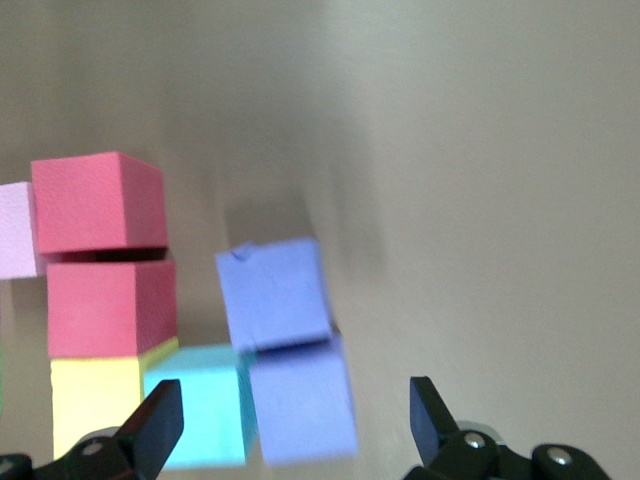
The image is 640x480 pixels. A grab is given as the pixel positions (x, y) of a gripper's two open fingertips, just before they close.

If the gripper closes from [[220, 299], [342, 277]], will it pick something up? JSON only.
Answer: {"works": true}

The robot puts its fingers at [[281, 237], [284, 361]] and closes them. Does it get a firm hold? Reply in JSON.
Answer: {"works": false, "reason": "blocked"}

